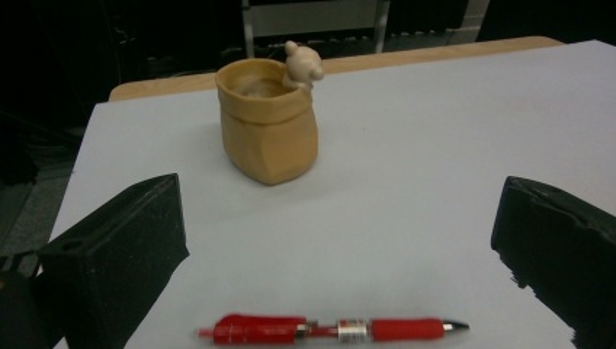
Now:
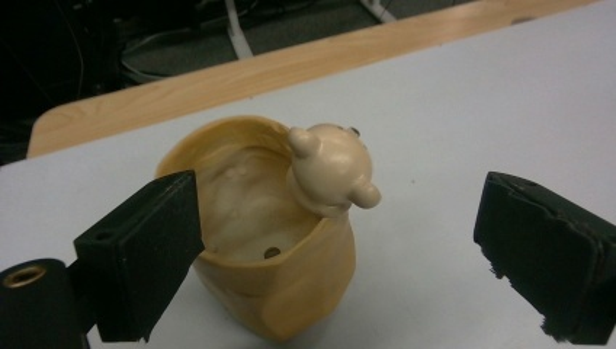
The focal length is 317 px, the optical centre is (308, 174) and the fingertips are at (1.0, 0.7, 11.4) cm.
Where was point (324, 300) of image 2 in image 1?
[298, 156]
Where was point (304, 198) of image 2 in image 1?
[289, 80]
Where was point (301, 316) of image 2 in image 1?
[285, 162]
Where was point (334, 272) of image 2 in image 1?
[304, 137]
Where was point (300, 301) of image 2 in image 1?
[282, 142]
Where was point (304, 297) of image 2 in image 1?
[285, 140]
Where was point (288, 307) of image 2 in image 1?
[277, 145]
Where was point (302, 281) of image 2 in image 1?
[285, 124]
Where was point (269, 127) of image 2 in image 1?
[276, 65]
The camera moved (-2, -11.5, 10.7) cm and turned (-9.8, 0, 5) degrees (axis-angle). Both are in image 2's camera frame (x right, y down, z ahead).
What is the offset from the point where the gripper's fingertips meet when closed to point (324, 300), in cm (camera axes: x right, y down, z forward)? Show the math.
Match in image 1: (298, 156)
Lens distortion: small
Without the rotation = (298, 156) rotated by (9.8, 0, -5) degrees = (294, 102)
Disparity in y = 102 - 300 = -198 px
Pixels from centre = 102 - 174 = -72 px
Depth = (focal length * move down - pixels from centre * move ahead) / disparity = (317 * (-11.5) - (-72) * 10.7) / (-198) = (-3645.5 - (-770.4)) / (-198) = -2875.1 / (-198) = 14.5 cm
Right of the camera = (x - centre x) * depth / focal length = (324 - 308) * 14.5 / 317 = 0.7 cm
Down from the camera = (y - centre y) * depth / focal length = (300 - 174) * 14.5 / 317 = 5.8 cm
From the fingertips = (right, down, depth) - fingertips = (0.7, 5.8, 14.5) - (1.0, 0.7, 11.4) = (-0.3, 5.1, 3.1) cm
Would closing now pinch that exact spot? no
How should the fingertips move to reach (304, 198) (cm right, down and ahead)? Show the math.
Match in image 1: (289, 80)
Lens distortion: small
Without the rotation = (289, 80) rotated by (9.8, 0, -5) degrees = (277, 20)
Disparity in y = 20 - 198 = -178 px
Pixels from centre = 20 - 174 = -154 px
Depth = (focal length * move down - pixels from centre * move ahead) / disparity = (317 * (-11.5) - (-154) * 10.7) / (-178) = (-3645.5 - (-1647.8)) / (-178) = -1997.7 / (-178) = 11.2 cm
Right of the camera = (x - centre x) * depth / focal length = (304 - 308) * 11.2 / 317 = -0.1 cm
Down from the camera = (y - centre y) * depth / focal length = (198 - 174) * 11.2 / 317 = 0.8 cm
From the fingertips = (right, down, depth) - fingertips = (-0.1, 0.8, 11.2) - (1.0, 0.7, 11.4) = (-1.1, 0.1, -0.2) cm
Would closing now pinch that exact spot? yes
